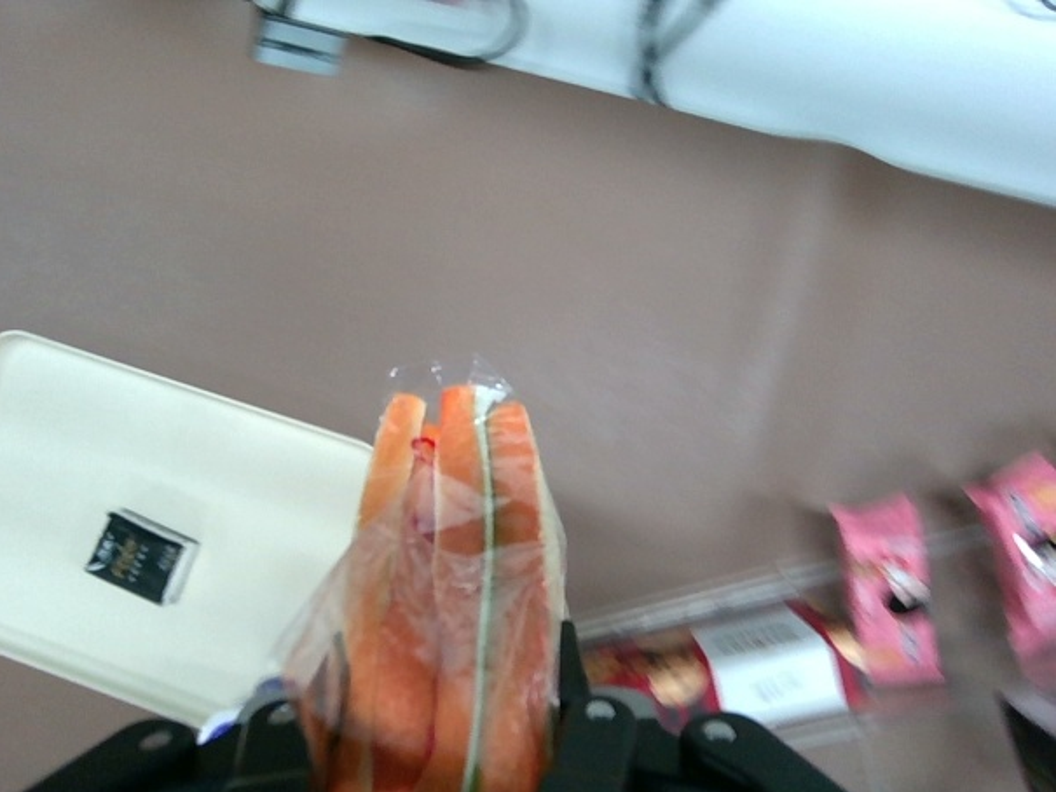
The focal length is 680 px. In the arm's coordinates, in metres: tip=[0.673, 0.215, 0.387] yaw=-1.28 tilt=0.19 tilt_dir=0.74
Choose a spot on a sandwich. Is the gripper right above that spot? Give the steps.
Sandwich: pixel (445, 611)
Where the gripper would land: (462, 650)
Gap right in the picture ≈ 0.003 m
Gap up in the picture ≈ 0.017 m
Picture right, in the arm's axes = (cos(yaw), sin(yaw)) = (cos(-1.28), sin(-1.28)) = (0.287, -0.958)
Picture up, in the arm's axes = (-sin(yaw), cos(yaw)) = (0.958, 0.287)
Move = gap right × picture right + gap up × picture up = 0.003 × (0.287, -0.958) + 0.017 × (0.958, 0.287) = (0.017, 0.002) m
Target = tip + move = (0.673, 0.215) + (0.017, 0.002) = (0.690, 0.217) m
Length of the move = √(0.017² + 0.002²) = 0.017 m
Lined up (within 0.02 m)? 0.017 < 0.02, so yes
